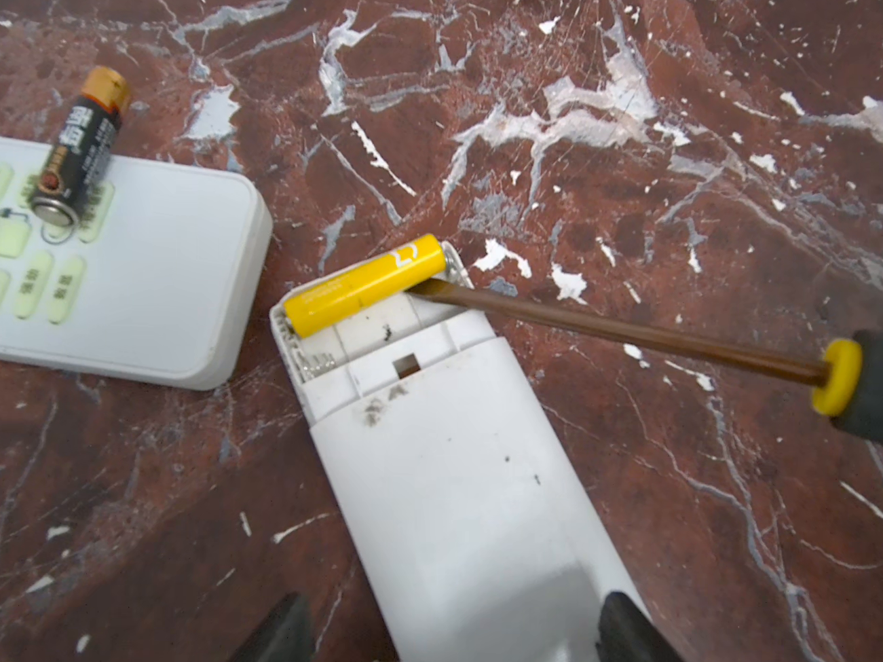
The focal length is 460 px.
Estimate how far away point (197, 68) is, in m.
0.152
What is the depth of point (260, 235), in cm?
12.5
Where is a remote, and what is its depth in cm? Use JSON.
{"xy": [463, 493], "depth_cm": 10.4}
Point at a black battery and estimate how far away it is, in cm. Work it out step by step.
Location: (83, 153)
Edges: (48, 224), (122, 76)
Size in the image = √((122 − 48)² + (224 − 76)²) = 165 px
Physical size ≈ 4.3 cm
Depth = focal length × physical size ÷ size in the image = 460 × 4.3 ÷ 165 = 12.0 cm
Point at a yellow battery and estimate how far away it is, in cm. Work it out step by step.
Location: (368, 292)
Edges: (290, 320), (442, 249)
Size in the image = √((442 − 290)² + (320 − 249)²) = 168 px
Physical size ≈ 4.3 cm
Depth = focal length × physical size ÷ size in the image = 460 × 4.3 ÷ 168 = 11.8 cm
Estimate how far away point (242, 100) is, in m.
0.150
